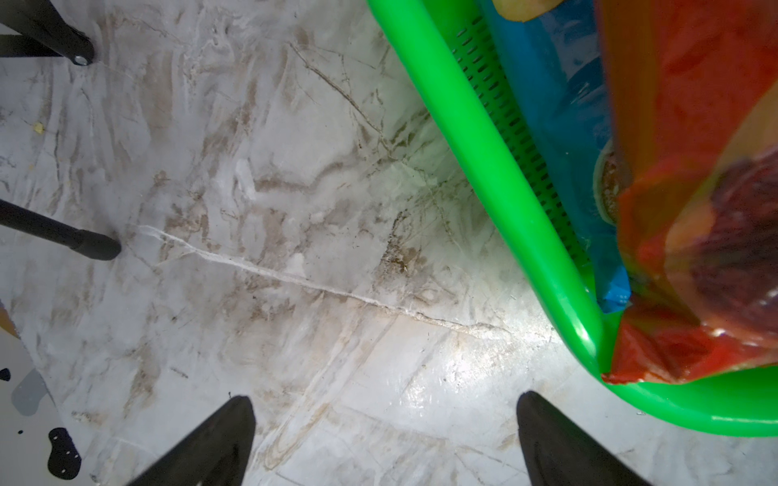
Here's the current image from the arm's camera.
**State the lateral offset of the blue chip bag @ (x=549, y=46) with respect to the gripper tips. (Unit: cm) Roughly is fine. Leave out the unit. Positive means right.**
+7

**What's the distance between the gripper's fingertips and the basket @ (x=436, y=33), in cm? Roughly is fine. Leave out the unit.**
12

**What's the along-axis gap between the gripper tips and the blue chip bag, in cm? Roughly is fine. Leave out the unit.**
8

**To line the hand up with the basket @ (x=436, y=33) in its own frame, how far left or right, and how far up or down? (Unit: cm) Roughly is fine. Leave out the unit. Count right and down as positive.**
(+2, -11)

